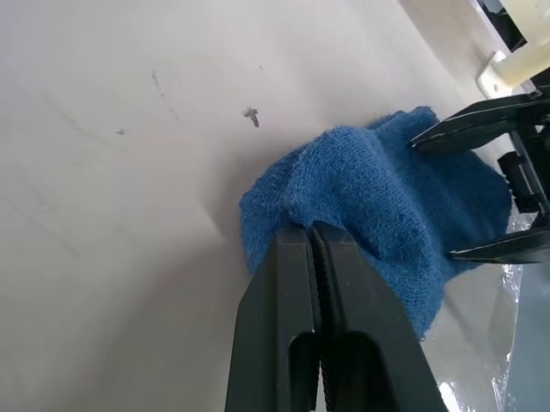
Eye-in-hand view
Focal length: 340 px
Q: Tell me by how much the spot at pixel (517, 109) is farther from the camera than the spot at pixel (258, 193). [centimetres] Answer in JSON.
A: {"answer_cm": 5.5}
Q: Tell me which of the spot at pixel (325, 257) and the spot at pixel (101, 14) is more distant from the lens. Answer in JSON.
A: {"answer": "spot at pixel (101, 14)"}
Q: camera to the spot at pixel (135, 373) distance pls
[centimetres] Answer in JSON.
A: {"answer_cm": 7.6}
Q: How far off is the spot at pixel (133, 166) from whoever took this picture? [centimetres] Answer in JSON.
A: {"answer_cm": 9.5}
Q: Is the spot at pixel (375, 282) less than 14 cm away from where the picture was taken? Answer in JSON.
A: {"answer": true}
Q: The spot at pixel (135, 373) is how far from the spot at pixel (375, 282)? [centimetres] Answer in JSON.
A: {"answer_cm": 5.8}
